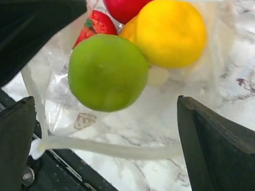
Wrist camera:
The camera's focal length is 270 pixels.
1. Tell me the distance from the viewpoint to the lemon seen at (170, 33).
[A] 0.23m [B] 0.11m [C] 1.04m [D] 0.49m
A
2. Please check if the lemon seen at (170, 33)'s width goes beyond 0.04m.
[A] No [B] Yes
B
